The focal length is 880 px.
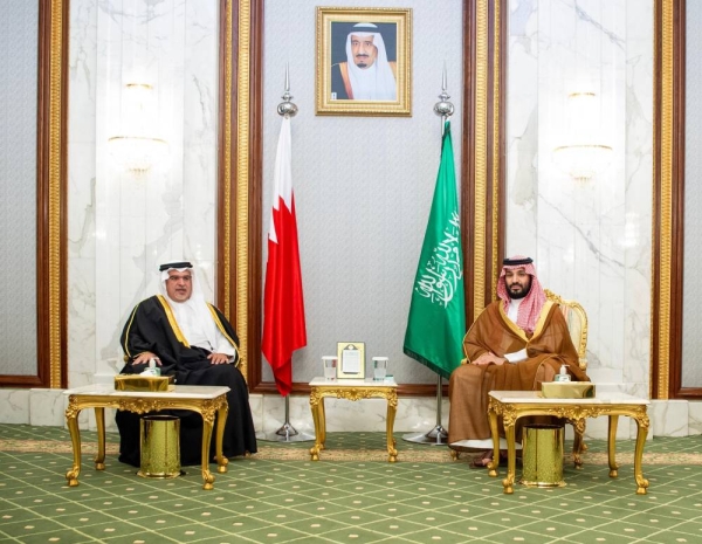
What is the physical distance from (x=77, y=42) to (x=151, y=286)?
2.08 metres

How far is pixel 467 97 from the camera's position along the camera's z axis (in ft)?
23.2

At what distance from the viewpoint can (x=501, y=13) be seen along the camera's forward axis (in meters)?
7.01

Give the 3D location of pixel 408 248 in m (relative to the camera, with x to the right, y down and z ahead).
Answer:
(0.47, -0.19, 7.14)

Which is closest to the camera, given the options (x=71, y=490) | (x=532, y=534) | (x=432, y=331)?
(x=532, y=534)

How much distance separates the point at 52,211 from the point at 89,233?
0.38 metres

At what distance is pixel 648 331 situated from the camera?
22.7ft

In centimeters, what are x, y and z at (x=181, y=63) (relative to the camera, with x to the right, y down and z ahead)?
(-134, -165, 698)

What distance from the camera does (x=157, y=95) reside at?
6.97 meters

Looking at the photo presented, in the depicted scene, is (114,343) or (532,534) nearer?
(532,534)

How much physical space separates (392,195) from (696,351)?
2.74m

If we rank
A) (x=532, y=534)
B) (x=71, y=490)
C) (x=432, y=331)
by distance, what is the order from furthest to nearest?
1. (x=432, y=331)
2. (x=71, y=490)
3. (x=532, y=534)

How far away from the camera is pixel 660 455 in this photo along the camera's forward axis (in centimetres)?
600

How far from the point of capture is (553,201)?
6855 millimetres

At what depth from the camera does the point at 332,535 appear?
12.6 feet

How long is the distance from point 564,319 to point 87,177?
3.91 m

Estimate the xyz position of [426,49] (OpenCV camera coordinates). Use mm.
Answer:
(614, -1808, 7180)

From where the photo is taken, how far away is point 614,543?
12.2 ft

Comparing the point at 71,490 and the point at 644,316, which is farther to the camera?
the point at 644,316

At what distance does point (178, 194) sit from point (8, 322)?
5.96ft

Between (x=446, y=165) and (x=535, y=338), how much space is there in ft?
5.03

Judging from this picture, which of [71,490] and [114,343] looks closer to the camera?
[71,490]

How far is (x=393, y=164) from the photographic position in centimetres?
716
